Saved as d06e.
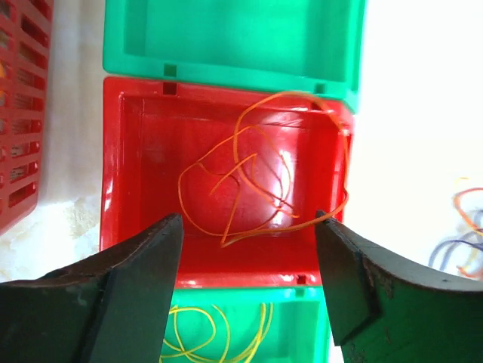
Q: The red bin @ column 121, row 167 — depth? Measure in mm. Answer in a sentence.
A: The camera is 165 mm from the red bin @ column 121, row 167.
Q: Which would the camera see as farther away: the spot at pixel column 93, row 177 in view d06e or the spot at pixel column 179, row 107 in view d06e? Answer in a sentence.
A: It would be the spot at pixel column 93, row 177 in view d06e.
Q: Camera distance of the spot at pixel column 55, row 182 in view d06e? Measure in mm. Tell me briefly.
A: 227 mm.
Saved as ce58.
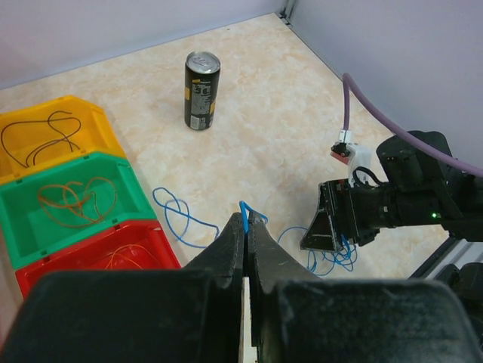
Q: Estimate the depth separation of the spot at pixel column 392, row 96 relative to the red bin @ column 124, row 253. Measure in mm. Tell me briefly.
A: Approximately 264 mm.
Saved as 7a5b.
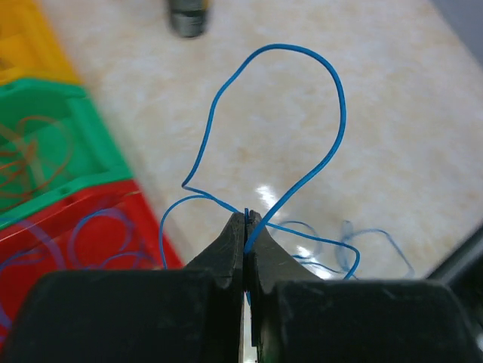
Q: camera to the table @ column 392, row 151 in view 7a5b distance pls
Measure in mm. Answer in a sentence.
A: I'd say 426 mm.
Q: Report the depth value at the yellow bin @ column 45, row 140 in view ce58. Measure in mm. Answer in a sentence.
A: It's about 496 mm away.
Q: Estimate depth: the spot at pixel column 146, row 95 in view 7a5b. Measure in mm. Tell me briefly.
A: Close to 374 mm.
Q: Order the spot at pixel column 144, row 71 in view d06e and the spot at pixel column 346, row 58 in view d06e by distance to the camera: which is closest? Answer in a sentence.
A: It looks like the spot at pixel column 144, row 71 in view d06e is nearer.
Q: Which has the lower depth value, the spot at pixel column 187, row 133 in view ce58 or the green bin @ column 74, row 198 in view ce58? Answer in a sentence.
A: That would be the green bin @ column 74, row 198 in view ce58.
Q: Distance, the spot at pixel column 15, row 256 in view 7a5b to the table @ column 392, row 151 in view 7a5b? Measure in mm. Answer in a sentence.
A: I get 488 mm.
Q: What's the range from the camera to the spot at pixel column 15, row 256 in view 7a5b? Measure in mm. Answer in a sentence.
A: The spot at pixel column 15, row 256 in view 7a5b sits about 309 mm away.
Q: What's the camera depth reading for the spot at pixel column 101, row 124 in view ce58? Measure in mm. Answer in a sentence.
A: The depth is 503 mm.
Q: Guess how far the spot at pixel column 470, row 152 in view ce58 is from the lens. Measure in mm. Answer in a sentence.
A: The spot at pixel column 470, row 152 in view ce58 sits about 628 mm away.
